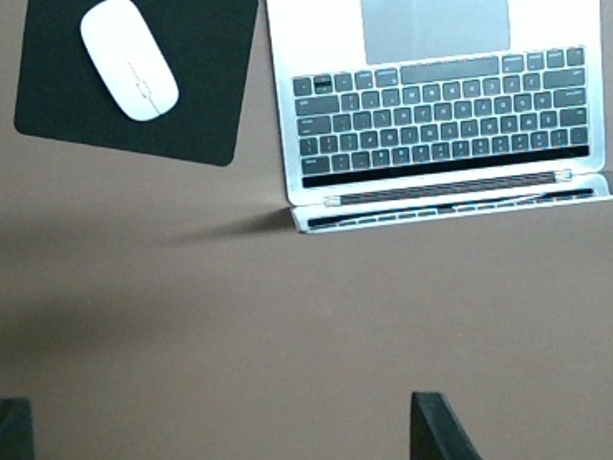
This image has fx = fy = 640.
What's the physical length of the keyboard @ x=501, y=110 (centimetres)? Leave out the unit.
27.0

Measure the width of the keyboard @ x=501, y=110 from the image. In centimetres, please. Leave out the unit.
10.0

